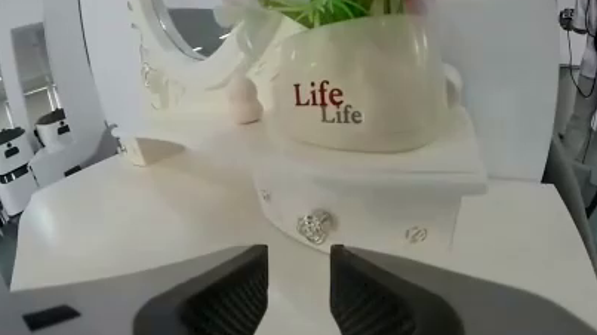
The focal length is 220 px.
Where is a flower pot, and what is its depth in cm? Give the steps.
Position in the image: (360, 83)
Opposite edges: (359, 18), (359, 150)
Size in the image = 150 - 18 = 132 px
Actual size ≈ 7.2 cm
Distance from the camera = focal length × actual size / size in the image = 220 × 7.2 / 132 = 12.0 cm
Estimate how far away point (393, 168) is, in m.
0.109
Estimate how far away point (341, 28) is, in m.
0.113
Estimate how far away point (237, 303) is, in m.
0.076
